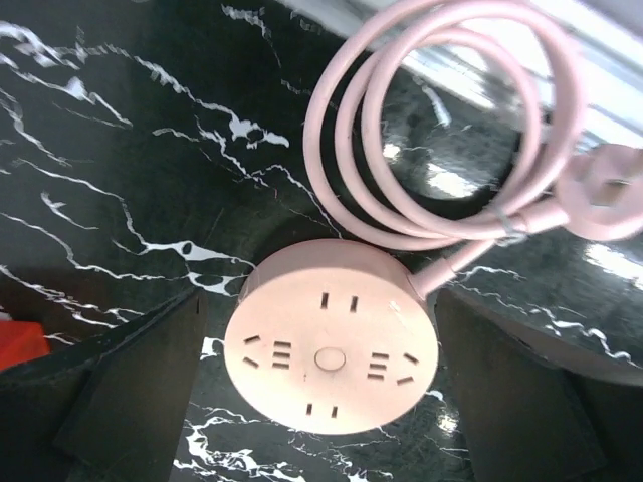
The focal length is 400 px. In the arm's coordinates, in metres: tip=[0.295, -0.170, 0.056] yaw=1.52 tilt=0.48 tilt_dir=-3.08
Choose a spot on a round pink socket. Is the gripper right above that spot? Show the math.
Round pink socket: pixel (331, 349)
Going straight down, the gripper lands at: (323, 276)
Offset right in the image ≈ 0.003 m
Offset up in the image ≈ -0.038 m
Image right, in the arm's axes = (cos(yaw), sin(yaw)) = (cos(1.52), sin(1.52)) = (0.051, 0.999)
Image up, in the arm's axes = (-sin(yaw), cos(yaw)) = (-0.999, 0.051)
Move = offset right × image right + offset up × image up = 0.003 × (0.051, 0.999) + (-0.038) × (-0.999, 0.051) = (0.038, 0.001) m
Goal = tip + move = (0.295, -0.170) + (0.038, 0.001) = (0.333, -0.169) m
Length of the move = √(0.038² + 0.001²) = 0.038 m
Lined up (within 0.02 m)? 0.038 ≥ 0.02, so no
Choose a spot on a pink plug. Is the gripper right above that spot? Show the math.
Pink plug: pixel (603, 192)
Going straight down, the gripper lands at: (323, 276)
Offset right in the image ≈ 0.107 m
Offset up in the image ≈ 0.036 m
Image right, in the arm's axes = (cos(yaw), sin(yaw)) = (cos(1.52), sin(1.52)) = (0.051, 0.999)
Image up, in the arm's axes = (-sin(yaw), cos(yaw)) = (-0.999, 0.051)
Move = offset right × image right + offset up × image up = 0.107 × (0.051, 0.999) + 0.036 × (-0.999, 0.051) = (-0.031, 0.109) m
Goal = tip + move = (0.295, -0.170) + (-0.031, 0.109) = (0.264, -0.061) m
Length of the move = √((-0.031)² + 0.109²) = 0.113 m
Lined up (within 0.02 m)? 0.113 ≥ 0.02, so no
